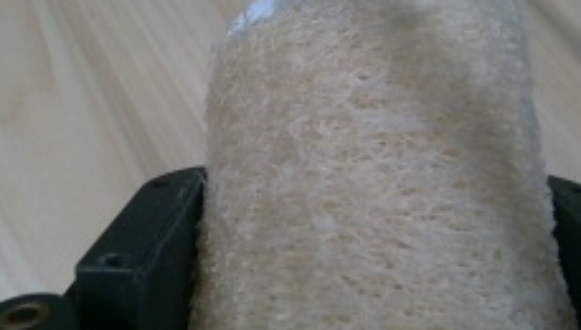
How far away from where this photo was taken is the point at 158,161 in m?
0.177

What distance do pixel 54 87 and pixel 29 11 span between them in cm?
3.7

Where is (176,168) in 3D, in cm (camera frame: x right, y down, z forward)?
(-3.6, 0.1, 17.6)

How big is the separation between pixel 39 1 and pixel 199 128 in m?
0.082

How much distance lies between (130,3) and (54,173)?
0.234ft

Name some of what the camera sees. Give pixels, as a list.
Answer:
- loofah (369, 244)

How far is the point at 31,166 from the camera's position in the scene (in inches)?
6.90

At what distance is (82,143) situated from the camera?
179 millimetres

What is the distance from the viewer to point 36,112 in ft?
0.604

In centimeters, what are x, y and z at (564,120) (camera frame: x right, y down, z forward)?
(9.6, -1.6, 18.9)

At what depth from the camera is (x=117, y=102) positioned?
0.612 ft

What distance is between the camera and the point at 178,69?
19.3 cm

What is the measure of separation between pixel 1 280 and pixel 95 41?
0.284 feet

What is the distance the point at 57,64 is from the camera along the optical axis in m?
0.193

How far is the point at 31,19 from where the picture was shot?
0.202 metres
